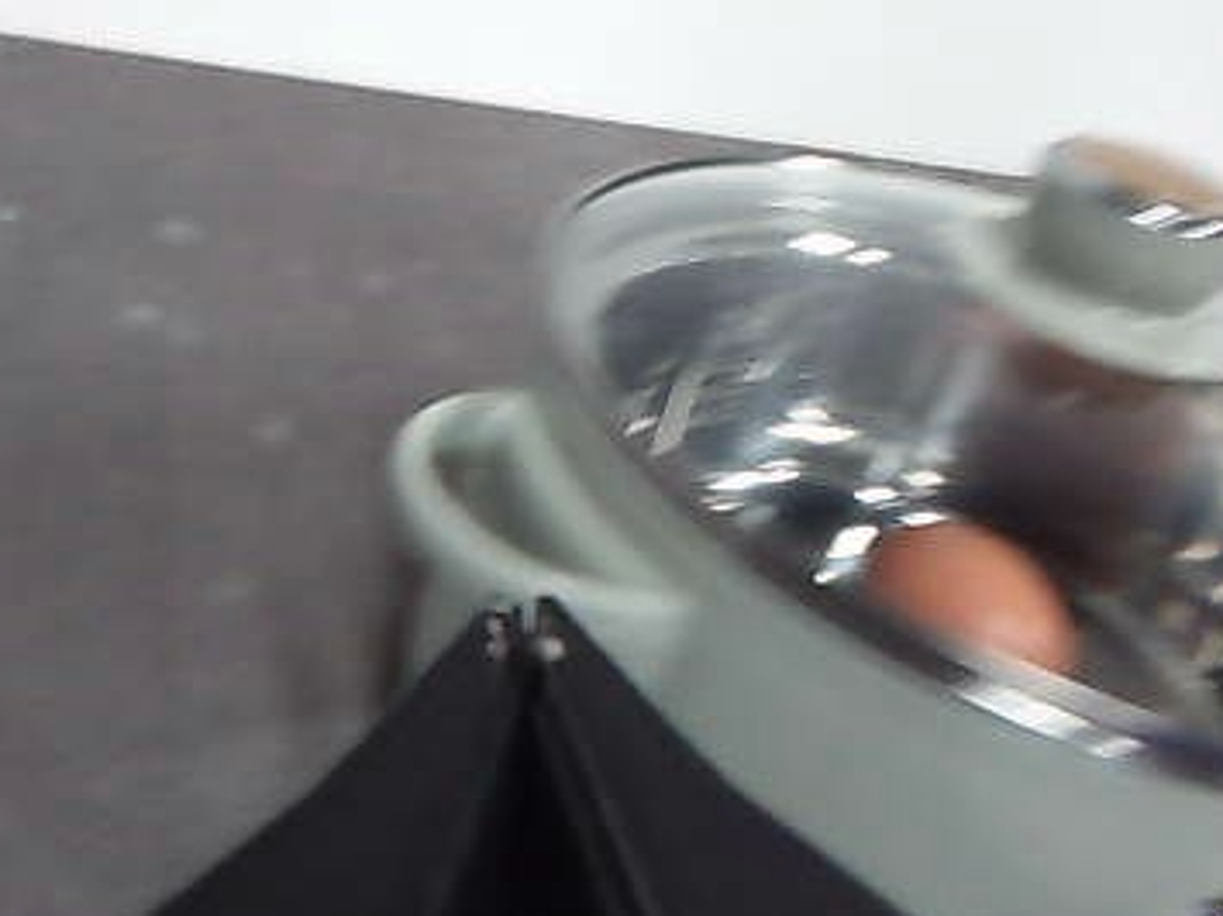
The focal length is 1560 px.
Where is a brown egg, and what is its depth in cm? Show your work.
Position in the image: (976, 594)
Edge pixels: (881, 551), (1073, 627)
Size in pixels = sqrt((1073 - 881)^2 + (627 - 551)^2) = 206 px
Real size ≈ 4.8 cm
Depth = focal length * real size / size in pixels = 1560 * 4.8 / 206 = 36.3 cm
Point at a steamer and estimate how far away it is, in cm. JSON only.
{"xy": [773, 680], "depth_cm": 27.2}
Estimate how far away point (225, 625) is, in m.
0.43
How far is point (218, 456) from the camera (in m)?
0.50
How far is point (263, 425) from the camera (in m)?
0.52
